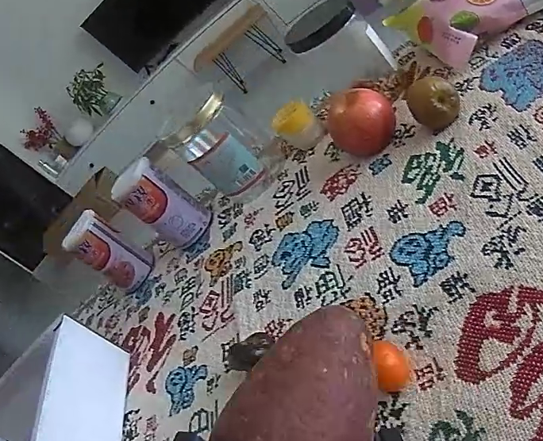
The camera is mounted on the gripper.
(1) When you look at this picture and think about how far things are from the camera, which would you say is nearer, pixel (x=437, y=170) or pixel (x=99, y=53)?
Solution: Pixel (x=437, y=170) is nearer.
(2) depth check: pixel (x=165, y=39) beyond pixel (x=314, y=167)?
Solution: Yes
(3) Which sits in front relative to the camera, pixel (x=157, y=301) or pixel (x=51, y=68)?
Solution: Going with pixel (x=157, y=301).
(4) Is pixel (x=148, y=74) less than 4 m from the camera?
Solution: Yes
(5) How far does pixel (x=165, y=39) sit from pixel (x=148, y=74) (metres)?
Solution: It comes to 0.26 m.
